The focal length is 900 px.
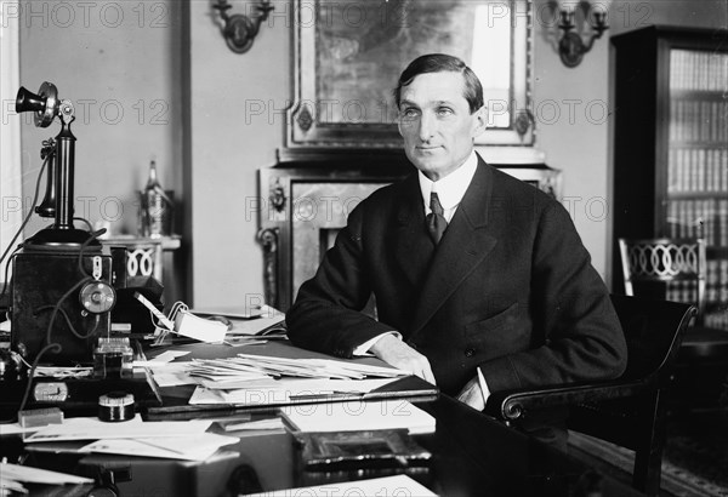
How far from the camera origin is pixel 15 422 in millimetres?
1375

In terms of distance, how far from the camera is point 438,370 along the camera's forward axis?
2111 mm

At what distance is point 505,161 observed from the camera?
5.53 metres

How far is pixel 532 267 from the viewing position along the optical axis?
2.14 metres

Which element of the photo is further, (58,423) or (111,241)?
(111,241)

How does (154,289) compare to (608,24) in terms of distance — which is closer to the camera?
(154,289)

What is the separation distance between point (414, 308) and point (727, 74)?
4437 mm

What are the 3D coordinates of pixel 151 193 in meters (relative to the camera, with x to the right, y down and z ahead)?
(-1.19, -0.31, 5.05)

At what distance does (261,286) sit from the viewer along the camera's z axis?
5.17 meters

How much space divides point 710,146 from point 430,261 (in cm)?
420

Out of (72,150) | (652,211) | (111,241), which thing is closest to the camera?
(72,150)

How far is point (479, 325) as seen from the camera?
212 centimetres

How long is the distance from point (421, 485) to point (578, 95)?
16.2 feet

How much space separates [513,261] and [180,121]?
11.8ft

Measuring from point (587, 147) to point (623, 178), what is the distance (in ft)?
1.14

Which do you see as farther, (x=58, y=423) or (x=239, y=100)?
(x=239, y=100)

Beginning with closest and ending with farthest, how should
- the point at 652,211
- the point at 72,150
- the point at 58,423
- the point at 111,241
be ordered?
the point at 58,423 → the point at 72,150 → the point at 111,241 → the point at 652,211

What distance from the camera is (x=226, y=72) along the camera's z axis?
199 inches

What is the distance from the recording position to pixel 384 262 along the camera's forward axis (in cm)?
231

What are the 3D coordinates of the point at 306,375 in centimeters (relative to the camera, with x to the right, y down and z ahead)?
(-11, 23, 166)

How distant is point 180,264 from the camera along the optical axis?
210 inches

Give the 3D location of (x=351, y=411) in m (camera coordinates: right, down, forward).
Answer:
(-0.02, 0.26, 1.45)

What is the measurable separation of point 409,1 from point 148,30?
1.55 m
